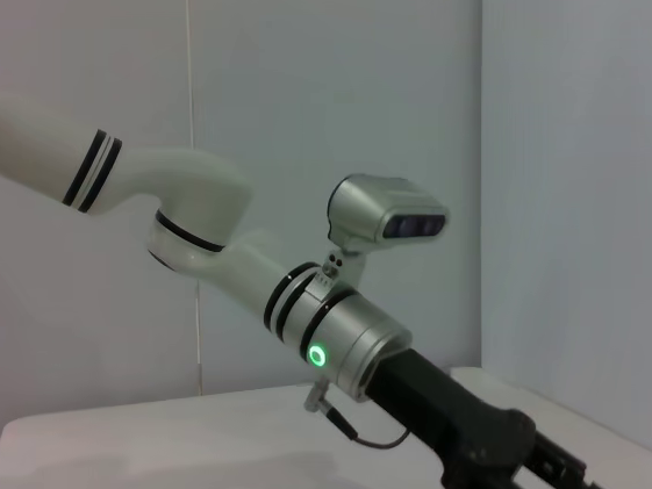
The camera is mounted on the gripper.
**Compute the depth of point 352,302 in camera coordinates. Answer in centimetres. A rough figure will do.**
48 cm

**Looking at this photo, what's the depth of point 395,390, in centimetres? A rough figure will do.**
44 cm

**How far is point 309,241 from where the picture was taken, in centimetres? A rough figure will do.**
87 cm

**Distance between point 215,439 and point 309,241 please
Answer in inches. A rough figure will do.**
11 in

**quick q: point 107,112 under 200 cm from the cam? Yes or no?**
yes

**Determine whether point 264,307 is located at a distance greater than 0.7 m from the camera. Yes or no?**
no

